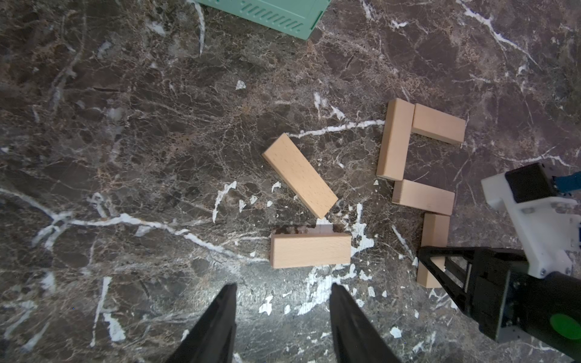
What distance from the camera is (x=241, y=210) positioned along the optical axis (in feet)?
0.676

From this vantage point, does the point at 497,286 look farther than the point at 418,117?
No

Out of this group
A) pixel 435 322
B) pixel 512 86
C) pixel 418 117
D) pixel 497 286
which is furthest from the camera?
pixel 512 86

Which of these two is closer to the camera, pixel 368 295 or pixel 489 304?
pixel 489 304

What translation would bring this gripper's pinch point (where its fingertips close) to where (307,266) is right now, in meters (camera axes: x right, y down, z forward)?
(0.024, 0.033, 0.118)

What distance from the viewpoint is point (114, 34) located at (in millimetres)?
172

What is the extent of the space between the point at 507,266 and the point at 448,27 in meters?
0.292

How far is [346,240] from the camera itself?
0.739 ft

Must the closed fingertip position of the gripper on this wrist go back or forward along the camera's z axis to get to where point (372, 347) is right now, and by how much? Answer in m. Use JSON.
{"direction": "back", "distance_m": 0.035}

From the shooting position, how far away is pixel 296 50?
0.719 ft

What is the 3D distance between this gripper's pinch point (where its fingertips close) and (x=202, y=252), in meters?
0.128

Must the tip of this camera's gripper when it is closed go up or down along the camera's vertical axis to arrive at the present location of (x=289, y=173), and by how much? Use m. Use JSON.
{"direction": "up", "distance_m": 0.057}

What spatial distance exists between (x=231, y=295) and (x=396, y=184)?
9.30 inches

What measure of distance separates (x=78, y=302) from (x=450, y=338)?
44.9 centimetres

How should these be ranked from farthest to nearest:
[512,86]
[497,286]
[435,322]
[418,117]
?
[512,86] > [435,322] > [418,117] > [497,286]

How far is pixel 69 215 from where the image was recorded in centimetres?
16.6

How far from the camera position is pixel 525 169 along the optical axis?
0.621 ft

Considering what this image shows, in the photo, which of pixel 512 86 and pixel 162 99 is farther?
pixel 512 86

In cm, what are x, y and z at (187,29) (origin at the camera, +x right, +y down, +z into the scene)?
(-9.0, -13.1, 18.8)

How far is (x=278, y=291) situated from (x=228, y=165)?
135mm

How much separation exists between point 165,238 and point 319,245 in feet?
0.491

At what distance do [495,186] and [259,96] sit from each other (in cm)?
25.5

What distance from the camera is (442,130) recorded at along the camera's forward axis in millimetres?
263

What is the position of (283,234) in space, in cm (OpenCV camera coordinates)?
(-0.2, 5.3, 21.6)

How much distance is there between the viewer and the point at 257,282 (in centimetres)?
21.2

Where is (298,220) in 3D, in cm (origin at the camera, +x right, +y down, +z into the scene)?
(1.5, 4.0, 22.5)

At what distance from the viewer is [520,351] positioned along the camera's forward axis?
347 millimetres
